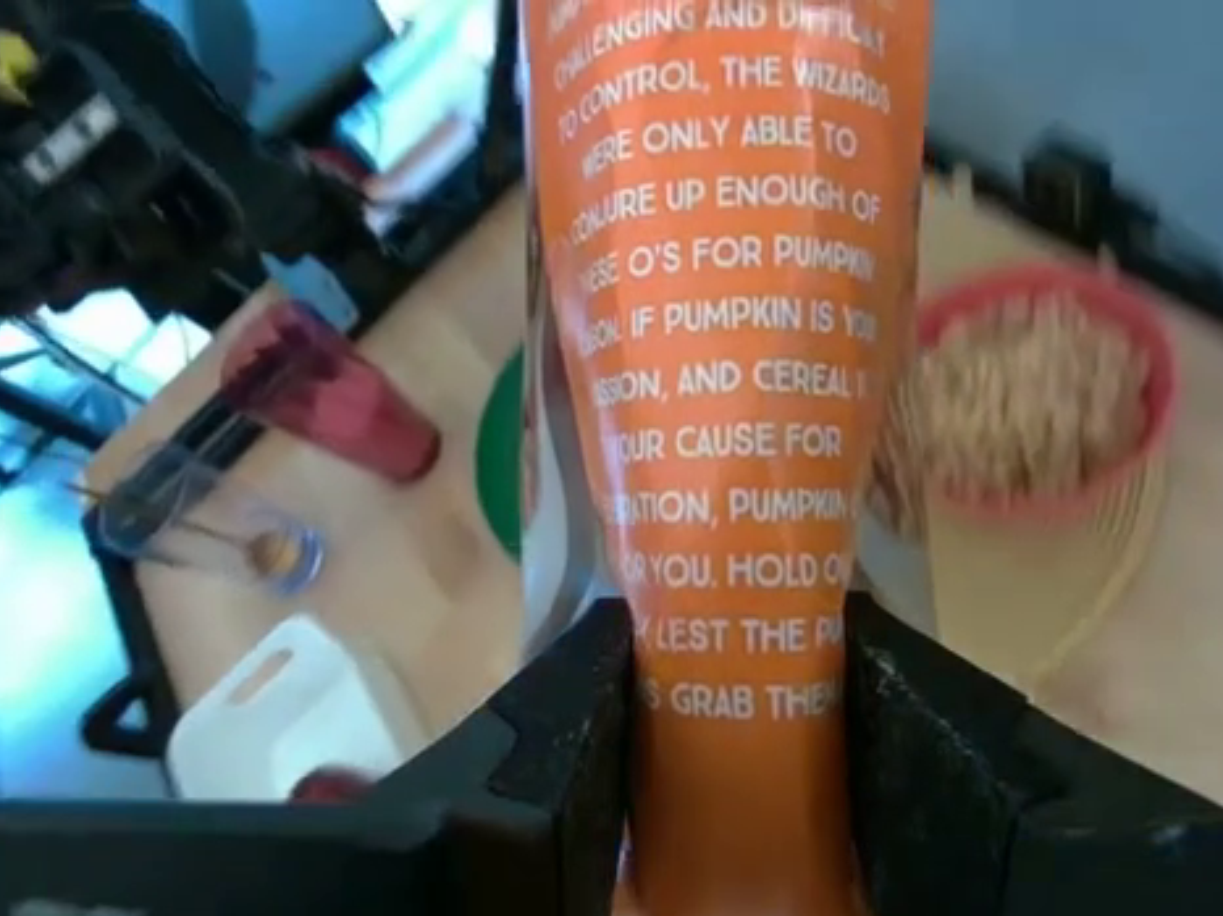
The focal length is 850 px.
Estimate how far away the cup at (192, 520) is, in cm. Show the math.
Physical span: about 15.7 cm
Opposite edges: (119, 484), (312, 580)
Apparent span = sqrt((312 - 119)^2 + (580 - 484)^2) = 216 px
Depth = focal length * physical span / apparent span = 850 * 15.7 / 216 = 61.8 cm
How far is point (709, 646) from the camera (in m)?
0.087
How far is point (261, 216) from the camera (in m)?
0.667
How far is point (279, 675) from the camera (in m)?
0.601
